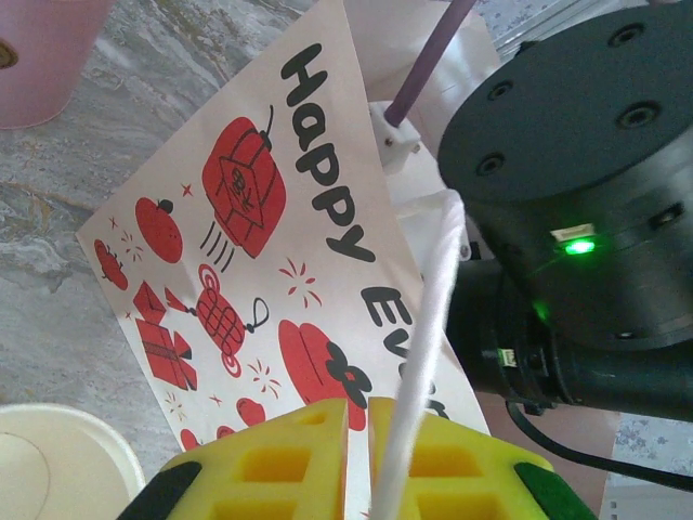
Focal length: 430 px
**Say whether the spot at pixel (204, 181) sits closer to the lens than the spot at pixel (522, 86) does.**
no

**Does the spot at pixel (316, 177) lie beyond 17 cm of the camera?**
no

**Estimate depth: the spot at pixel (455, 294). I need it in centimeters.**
16.7

